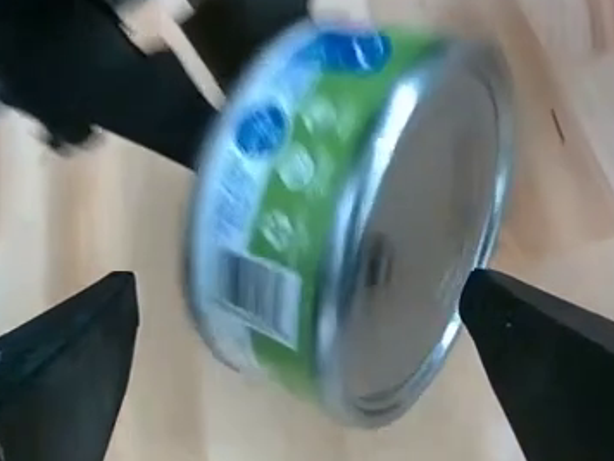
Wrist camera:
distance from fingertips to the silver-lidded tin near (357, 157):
3 cm.
